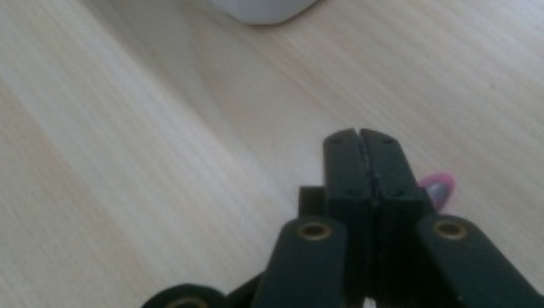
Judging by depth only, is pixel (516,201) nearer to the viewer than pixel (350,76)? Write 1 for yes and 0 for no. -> 1
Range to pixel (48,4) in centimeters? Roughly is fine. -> roughly 17 cm
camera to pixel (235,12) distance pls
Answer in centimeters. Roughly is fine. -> roughly 16 cm
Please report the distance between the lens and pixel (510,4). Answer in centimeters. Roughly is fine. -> roughly 17 cm
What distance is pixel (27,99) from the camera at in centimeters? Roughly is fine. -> roughly 16 cm
